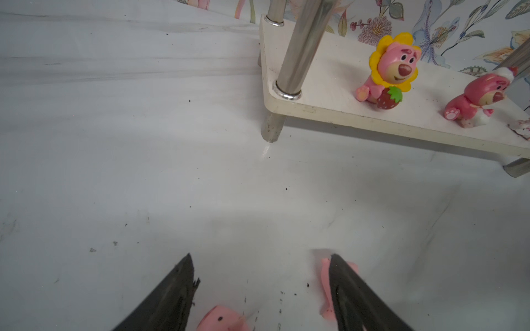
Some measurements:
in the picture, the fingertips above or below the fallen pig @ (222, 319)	above
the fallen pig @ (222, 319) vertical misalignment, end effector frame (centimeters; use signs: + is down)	6
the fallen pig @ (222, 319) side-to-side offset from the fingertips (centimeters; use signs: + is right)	-3
